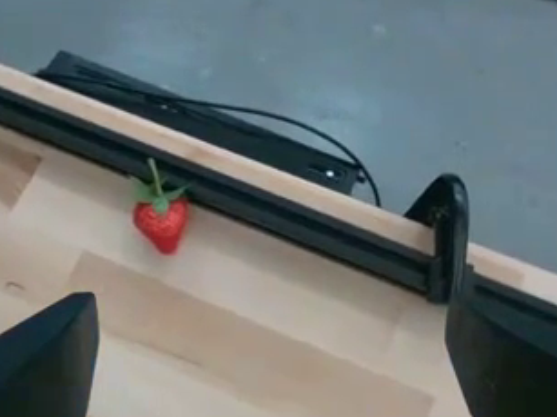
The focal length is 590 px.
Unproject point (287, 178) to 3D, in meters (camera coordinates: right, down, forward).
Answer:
(0.005, -0.019, 0.373)

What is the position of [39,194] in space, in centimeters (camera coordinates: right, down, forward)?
(-15.3, -0.9, 36.6)

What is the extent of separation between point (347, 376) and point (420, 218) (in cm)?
11.2

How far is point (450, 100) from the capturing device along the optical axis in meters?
1.454

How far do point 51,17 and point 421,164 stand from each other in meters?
0.976

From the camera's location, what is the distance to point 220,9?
1501mm

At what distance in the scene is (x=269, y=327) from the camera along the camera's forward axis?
34.6 centimetres

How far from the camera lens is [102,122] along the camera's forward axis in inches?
14.78

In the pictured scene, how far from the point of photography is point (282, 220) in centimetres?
35.6

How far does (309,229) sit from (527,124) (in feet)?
4.094

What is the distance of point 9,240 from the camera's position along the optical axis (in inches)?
13.93

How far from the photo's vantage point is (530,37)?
1.549 metres

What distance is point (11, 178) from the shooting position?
1.210 ft

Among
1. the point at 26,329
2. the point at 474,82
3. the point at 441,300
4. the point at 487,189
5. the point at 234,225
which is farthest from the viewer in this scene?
the point at 474,82

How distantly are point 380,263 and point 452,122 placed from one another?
1.160 m

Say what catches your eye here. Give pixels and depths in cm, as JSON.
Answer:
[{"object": "small strawberry", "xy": [160, 220], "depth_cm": 33.7}]

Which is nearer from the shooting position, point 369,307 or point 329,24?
point 369,307

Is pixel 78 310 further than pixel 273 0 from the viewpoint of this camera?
No
